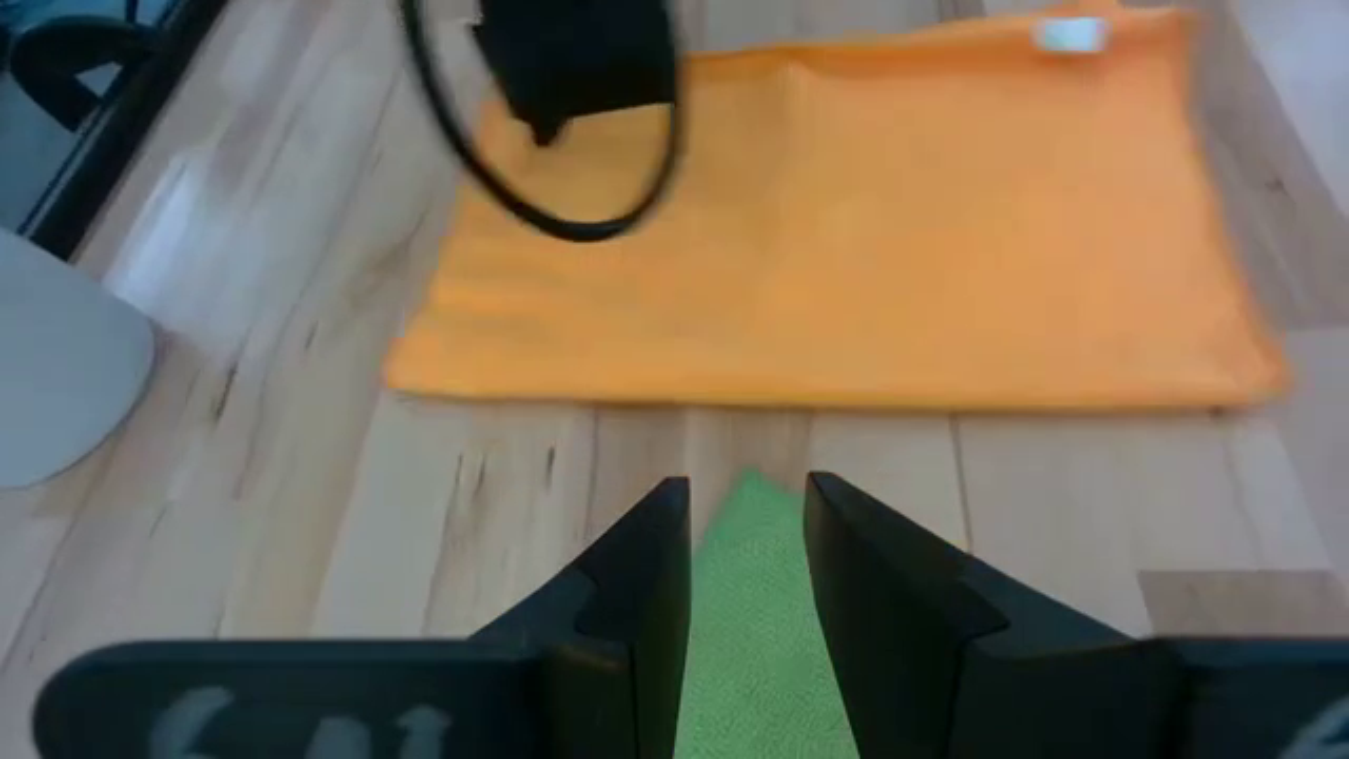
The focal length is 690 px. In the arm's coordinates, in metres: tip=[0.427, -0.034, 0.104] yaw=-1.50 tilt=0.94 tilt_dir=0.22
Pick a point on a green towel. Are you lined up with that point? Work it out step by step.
Green towel: pixel (761, 707)
Spot straight below the gripper: (793, 649)
Error right in the picture ≈ -0.010 m
Error up in the picture ≈ -0.015 m
Picture right, in the arm's axes = (cos(yaw), sin(yaw)) = (cos(-1.50), sin(-1.50)) = (0.071, -0.997)
Picture up, in the arm's axes = (-sin(yaw), cos(yaw)) = (0.997, 0.071)
Move = error right × picture right + error up × picture up = -0.010 × (0.071, -0.997) + (-0.015) × (0.997, 0.071) = (-0.016, 0.009) m
Target = tip + move = (0.427, -0.034) + (-0.016, 0.009) = (0.411, -0.025) m
Distance to move = √((-0.016)² + 0.009²) = 0.018 m
Lined up (within 0.02 m)? 0.018 < 0.02, so yes
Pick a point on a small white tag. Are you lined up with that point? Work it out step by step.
Small white tag: pixel (1065, 34)
Spot straight below the gripper: (793, 649)
Error right in the picture ≈ 0.134 m
Error up in the picture ≈ 0.230 m
Picture right, in the arm's axes = (cos(yaw), sin(yaw)) = (cos(-1.50), sin(-1.50)) = (0.071, -0.997)
Picture up, in the arm's axes = (-sin(yaw), cos(yaw)) = (0.997, 0.071)
Move = error right × picture right + error up × picture up = 0.134 × (0.071, -0.997) + 0.230 × (0.997, 0.071) = (0.239, -0.117) m
Target = tip + move = (0.427, -0.034) + (0.239, -0.117) = (0.666, -0.151) m
Distance to move = √(0.239² + (-0.117)²) = 0.266 m
Lined up (within 0.02 m)? 0.266 ≥ 0.02, so no
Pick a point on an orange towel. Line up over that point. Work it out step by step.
Orange towel: pixel (934, 239)
Spot straight below the gripper: (793, 649)
Error right in the picture ≈ 0.065 m
Error up in the picture ≈ 0.142 m
Picture right, in the arm's axes = (cos(yaw), sin(yaw)) = (cos(-1.50), sin(-1.50)) = (0.071, -0.997)
Picture up, in the arm's axes = (-sin(yaw), cos(yaw)) = (0.997, 0.071)
Move = error right × picture right + error up × picture up = 0.065 × (0.071, -0.997) + 0.142 × (0.997, 0.071) = (0.146, -0.055) m
Target = tip + move = (0.427, -0.034) + (0.146, -0.055) = (0.573, -0.089) m
Distance to move = √(0.146² + (-0.055)²) = 0.156 m
Lined up before moving (within 0.02 m)? 0.156 ≥ 0.02, so no
